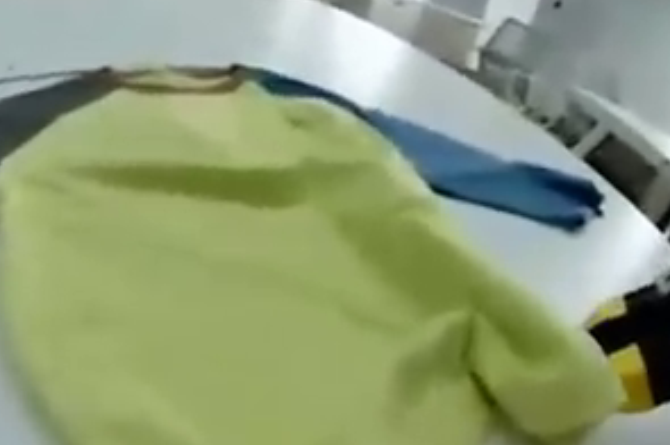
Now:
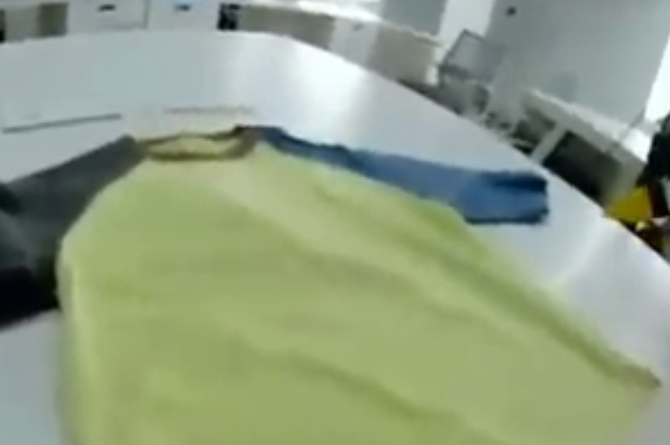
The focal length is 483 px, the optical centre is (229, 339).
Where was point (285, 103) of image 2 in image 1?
[309, 65]
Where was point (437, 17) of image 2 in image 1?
[482, 1]
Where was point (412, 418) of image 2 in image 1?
out of view
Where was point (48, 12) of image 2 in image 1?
out of view
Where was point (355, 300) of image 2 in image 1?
[364, 328]
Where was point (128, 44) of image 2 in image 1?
out of view
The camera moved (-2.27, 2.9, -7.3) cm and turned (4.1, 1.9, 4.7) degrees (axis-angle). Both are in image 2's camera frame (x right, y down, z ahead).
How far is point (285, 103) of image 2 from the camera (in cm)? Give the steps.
Same point in image 1: (309, 65)
Lens distortion: too large to triangulate
Depth: about 58.1 cm
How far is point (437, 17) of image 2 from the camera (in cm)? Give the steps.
Same point in image 1: (482, 1)
Lens distortion: too large to triangulate
Depth: about 299.2 cm
